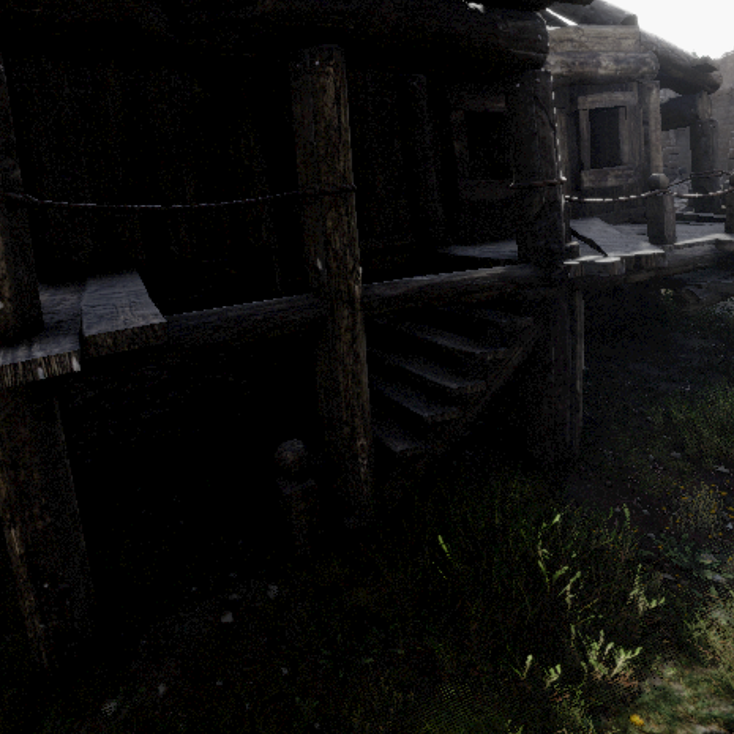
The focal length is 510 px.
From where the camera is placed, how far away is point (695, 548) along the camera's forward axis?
170 inches

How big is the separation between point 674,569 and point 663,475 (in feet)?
4.41

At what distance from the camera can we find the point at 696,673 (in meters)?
3.22

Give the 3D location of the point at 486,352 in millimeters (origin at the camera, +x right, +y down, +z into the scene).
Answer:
(1061, -157, 4649)

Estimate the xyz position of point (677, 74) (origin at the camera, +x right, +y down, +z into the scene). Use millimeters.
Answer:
(5482, -5233, 8933)

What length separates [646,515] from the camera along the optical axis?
15.5ft

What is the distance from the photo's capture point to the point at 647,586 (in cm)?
393

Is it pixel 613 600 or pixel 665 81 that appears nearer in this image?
pixel 613 600

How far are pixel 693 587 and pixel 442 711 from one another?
2103 mm

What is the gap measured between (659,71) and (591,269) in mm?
6829

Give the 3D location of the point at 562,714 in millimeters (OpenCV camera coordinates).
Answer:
(1032, 1841, 2956)

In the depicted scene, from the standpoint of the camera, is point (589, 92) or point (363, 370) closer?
point (363, 370)

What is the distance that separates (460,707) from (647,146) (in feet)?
29.4

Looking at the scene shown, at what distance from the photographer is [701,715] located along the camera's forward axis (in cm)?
296

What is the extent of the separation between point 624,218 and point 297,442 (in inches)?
292

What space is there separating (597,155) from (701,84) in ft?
8.98

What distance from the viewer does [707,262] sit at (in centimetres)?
608

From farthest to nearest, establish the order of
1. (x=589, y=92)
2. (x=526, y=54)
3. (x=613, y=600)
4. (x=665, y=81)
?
(x=665, y=81)
(x=589, y=92)
(x=526, y=54)
(x=613, y=600)

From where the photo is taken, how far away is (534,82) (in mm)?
4561

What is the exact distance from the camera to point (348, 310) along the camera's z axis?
3949mm

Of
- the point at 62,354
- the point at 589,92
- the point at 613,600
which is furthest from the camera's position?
the point at 589,92

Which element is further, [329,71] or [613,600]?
[613,600]

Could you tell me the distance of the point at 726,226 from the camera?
6.60m
